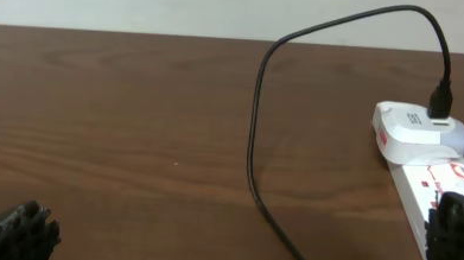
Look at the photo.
The white adapter at (423, 143) lies to the gripper's right.
Only counting the approach direction, the white adapter at (423, 143) is forward of the fingertip plane by twenty-one centimetres.
